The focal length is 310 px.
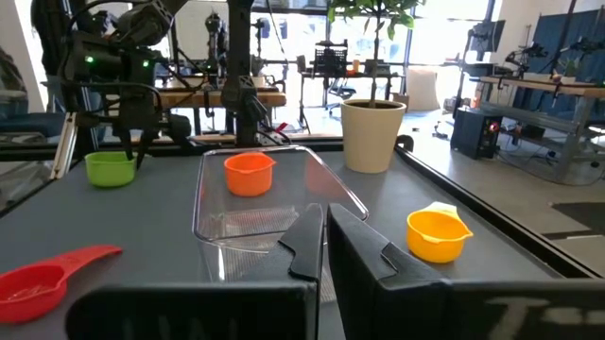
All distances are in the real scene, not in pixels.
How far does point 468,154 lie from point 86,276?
149.92 inches

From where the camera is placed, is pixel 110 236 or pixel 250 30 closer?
pixel 110 236

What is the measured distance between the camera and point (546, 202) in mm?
2468

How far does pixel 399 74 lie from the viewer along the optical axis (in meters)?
4.059

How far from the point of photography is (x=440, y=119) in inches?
178.31

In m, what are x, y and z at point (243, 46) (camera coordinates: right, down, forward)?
(-0.125, -0.266, 0.663)

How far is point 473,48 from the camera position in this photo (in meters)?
3.908

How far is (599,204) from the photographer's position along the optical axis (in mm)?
2468

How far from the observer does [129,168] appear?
0.566 metres

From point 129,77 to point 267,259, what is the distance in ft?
1.800

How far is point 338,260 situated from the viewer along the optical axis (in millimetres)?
85

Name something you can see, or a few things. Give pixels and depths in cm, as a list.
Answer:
- green cup (112, 169): 54.1 cm

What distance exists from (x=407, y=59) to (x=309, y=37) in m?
1.383

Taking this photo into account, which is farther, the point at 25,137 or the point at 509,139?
the point at 509,139

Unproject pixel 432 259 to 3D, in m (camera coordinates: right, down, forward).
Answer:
(0.157, 0.107, 0.365)

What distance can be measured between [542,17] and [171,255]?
497.7cm

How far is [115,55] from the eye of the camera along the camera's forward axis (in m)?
0.492

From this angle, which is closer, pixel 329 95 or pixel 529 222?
pixel 529 222
